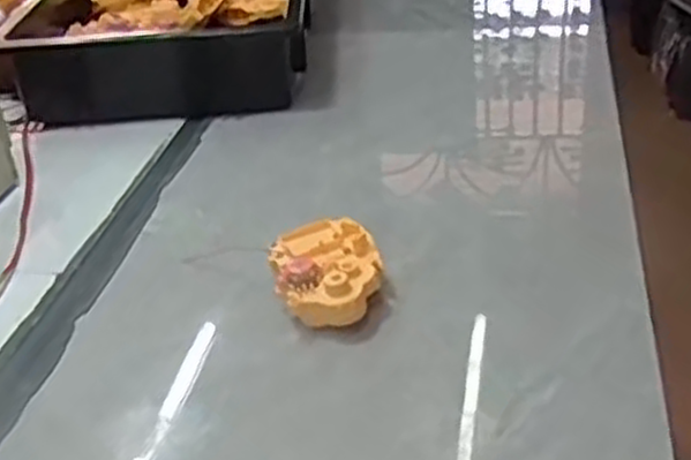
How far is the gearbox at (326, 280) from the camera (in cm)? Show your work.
Opposite edges: (269, 266), (384, 266)
Actual span ≈ 7.9 cm
Span in the image = 384 - 269 = 115 px
Focal length ≈ 870 px
Depth = focal length × actual span / span in the image = 870 × 7.9 / 115 = 59.8 cm
